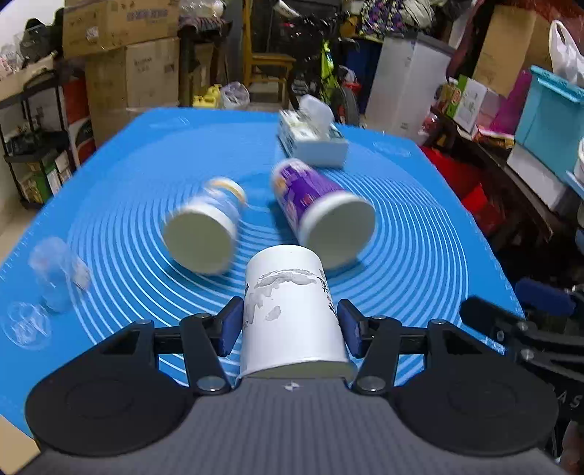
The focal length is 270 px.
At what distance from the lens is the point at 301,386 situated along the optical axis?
60 millimetres

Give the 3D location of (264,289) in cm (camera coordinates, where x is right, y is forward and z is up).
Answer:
(-1.4, 13.5, -2.5)

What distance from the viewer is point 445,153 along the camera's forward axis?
3.738ft

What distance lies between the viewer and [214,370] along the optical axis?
0.066 meters

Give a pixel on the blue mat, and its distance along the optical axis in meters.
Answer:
(420, 255), 0.311 meters

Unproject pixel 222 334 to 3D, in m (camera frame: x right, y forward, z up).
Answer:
(-0.027, 0.098, -0.037)

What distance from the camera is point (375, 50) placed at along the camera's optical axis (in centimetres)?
167.2

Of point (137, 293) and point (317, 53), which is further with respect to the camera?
point (317, 53)

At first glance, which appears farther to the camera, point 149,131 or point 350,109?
point 350,109

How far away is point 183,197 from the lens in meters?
0.325

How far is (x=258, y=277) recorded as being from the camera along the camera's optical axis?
14.5 centimetres

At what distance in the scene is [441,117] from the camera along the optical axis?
1046mm

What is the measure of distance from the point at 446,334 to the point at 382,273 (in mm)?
200

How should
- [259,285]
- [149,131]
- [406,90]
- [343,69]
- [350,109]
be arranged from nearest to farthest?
[259,285] → [149,131] → [350,109] → [406,90] → [343,69]

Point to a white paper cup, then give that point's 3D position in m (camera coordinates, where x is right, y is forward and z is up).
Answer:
(290,310), at (-0.001, 0.118, -0.032)

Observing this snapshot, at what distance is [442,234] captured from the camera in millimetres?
352

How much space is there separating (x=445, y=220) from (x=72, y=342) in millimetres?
495

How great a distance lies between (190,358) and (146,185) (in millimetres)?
333

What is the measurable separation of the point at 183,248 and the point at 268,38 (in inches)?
121.56
